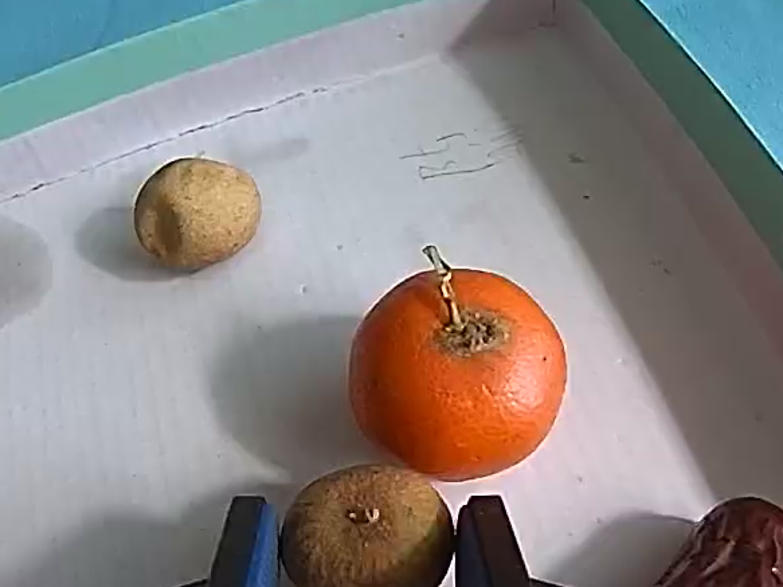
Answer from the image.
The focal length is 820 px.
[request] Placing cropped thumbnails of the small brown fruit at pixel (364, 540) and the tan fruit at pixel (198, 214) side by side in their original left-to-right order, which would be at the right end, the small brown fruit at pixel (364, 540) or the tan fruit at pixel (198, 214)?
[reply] the small brown fruit
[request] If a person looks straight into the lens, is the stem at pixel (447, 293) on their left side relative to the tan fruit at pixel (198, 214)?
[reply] yes
